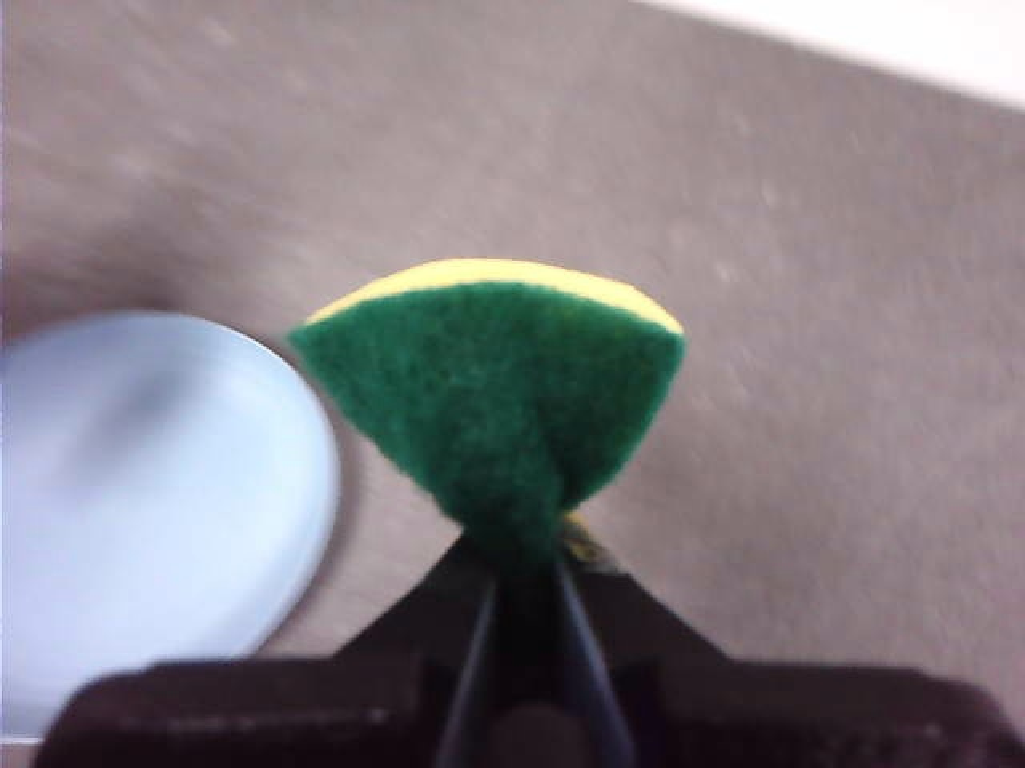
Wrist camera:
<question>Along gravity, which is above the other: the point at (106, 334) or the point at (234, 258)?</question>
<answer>point at (106, 334)</answer>
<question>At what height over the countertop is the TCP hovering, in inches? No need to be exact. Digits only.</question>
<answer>9</answer>
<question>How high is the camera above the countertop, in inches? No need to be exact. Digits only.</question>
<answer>14</answer>
